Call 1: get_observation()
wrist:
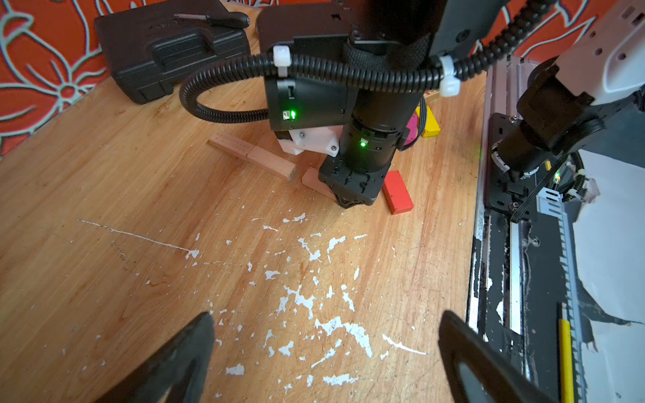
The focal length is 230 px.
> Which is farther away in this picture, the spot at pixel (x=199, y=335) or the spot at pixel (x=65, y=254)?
The spot at pixel (x=65, y=254).
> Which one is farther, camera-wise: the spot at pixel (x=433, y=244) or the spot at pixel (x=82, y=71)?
The spot at pixel (x=82, y=71).
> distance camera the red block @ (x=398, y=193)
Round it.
33 centimetres.
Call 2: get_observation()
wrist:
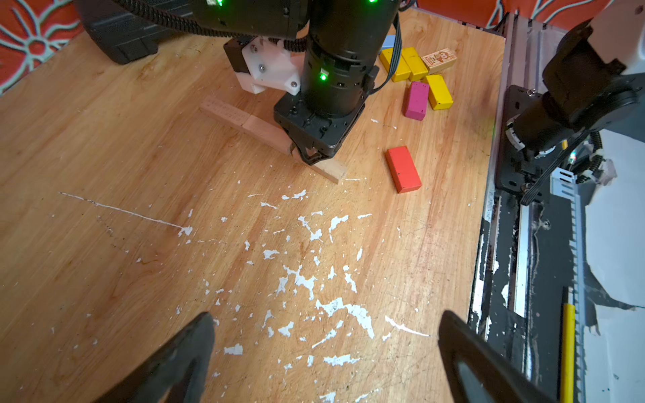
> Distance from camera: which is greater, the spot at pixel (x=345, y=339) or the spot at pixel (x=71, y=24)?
The spot at pixel (x=71, y=24).
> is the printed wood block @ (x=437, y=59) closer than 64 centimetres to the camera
Yes.
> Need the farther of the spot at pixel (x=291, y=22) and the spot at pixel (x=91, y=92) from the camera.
The spot at pixel (x=91, y=92).
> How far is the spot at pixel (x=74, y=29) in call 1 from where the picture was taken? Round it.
41 centimetres.
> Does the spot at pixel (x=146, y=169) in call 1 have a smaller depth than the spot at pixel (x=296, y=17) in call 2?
No.
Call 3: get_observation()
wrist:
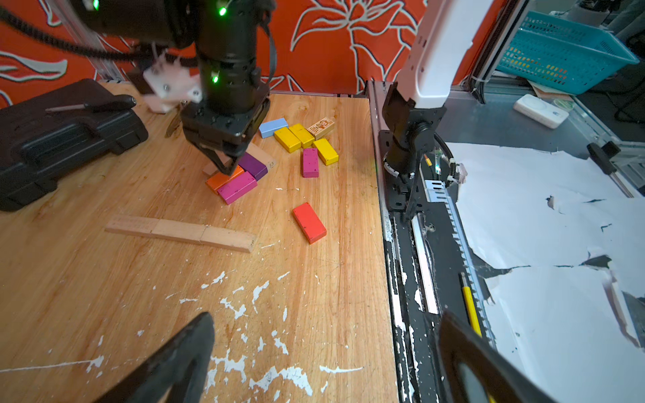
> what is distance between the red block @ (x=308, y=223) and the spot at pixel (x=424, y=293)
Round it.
19 centimetres.
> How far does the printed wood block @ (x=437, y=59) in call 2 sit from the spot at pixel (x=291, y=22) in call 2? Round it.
35 centimetres.
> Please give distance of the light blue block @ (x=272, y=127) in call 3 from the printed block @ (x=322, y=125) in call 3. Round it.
11 centimetres.
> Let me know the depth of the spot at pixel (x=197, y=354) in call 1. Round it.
8 centimetres.
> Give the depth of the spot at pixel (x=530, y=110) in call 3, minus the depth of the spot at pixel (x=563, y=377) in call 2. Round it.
32 centimetres.
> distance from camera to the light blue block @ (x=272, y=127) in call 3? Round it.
49 centimetres.
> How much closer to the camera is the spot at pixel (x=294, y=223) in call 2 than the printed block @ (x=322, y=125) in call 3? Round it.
21 centimetres.
